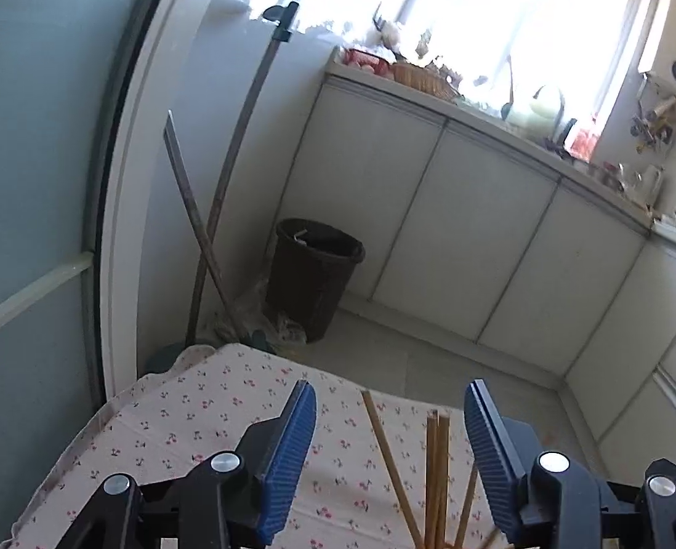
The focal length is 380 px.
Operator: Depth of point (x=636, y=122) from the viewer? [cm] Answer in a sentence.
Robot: The distance from the camera to point (x=636, y=122) is 125.1 cm.
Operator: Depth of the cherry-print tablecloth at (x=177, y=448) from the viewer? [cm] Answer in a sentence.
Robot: The distance from the camera to the cherry-print tablecloth at (x=177, y=448) is 36.8 cm.
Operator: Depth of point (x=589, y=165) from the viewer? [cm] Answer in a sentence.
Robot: The distance from the camera to point (x=589, y=165) is 111.9 cm.
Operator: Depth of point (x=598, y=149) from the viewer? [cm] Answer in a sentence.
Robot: The distance from the camera to point (x=598, y=149) is 136.6 cm.
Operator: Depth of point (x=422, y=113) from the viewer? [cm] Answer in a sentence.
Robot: The distance from the camera to point (x=422, y=113) is 103.8 cm.
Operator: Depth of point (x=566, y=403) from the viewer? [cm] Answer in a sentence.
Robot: The distance from the camera to point (x=566, y=403) is 116.9 cm.
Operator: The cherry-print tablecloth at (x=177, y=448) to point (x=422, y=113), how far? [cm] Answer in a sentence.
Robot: The real-world distance between the cherry-print tablecloth at (x=177, y=448) and point (x=422, y=113) is approximately 103.8 cm.
